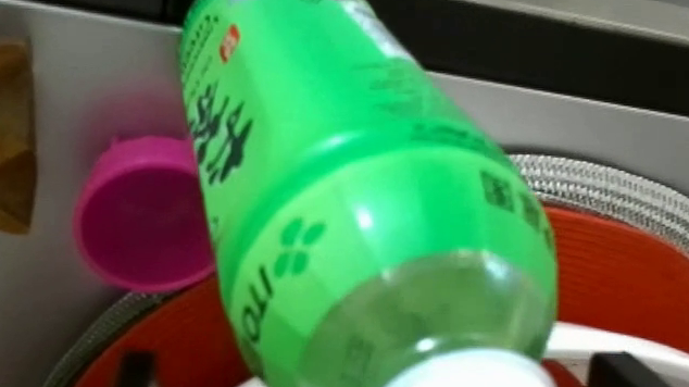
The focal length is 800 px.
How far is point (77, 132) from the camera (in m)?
0.289
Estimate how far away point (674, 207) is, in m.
0.337
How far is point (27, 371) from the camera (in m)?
0.368
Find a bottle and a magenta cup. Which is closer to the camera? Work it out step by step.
Bottle: at (364, 179), depth ≈ 14.0 cm
Magenta cup: at (142, 213), depth ≈ 28.1 cm
Comparison: 14.0 < 28.1
Closer to the camera: bottle
